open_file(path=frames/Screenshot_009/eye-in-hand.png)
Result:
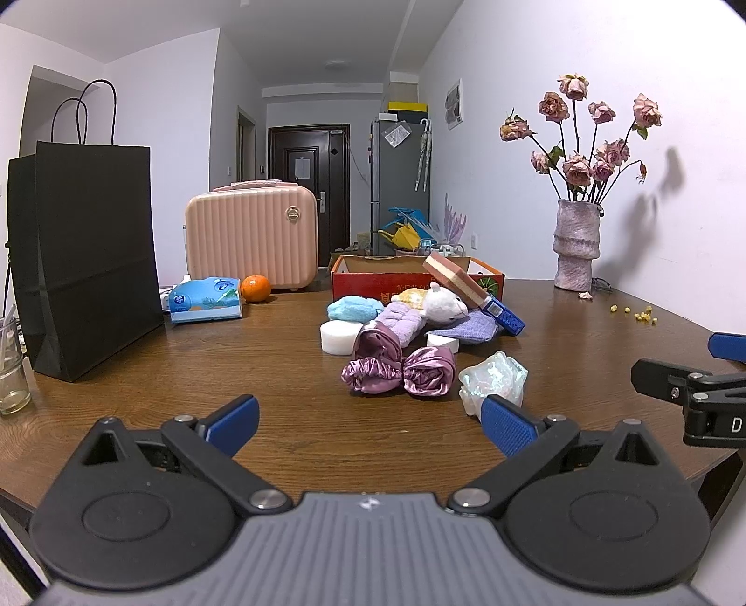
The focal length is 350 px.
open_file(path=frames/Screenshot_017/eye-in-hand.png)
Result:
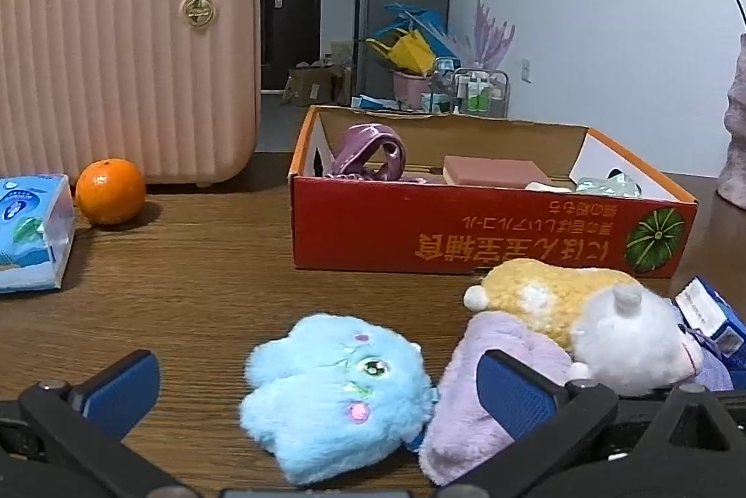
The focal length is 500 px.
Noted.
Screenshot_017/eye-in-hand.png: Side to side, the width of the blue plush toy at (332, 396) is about 3.4 inches.
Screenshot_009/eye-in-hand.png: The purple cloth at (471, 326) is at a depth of 17.9 inches.
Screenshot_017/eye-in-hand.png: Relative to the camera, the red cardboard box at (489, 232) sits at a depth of 13.2 inches.
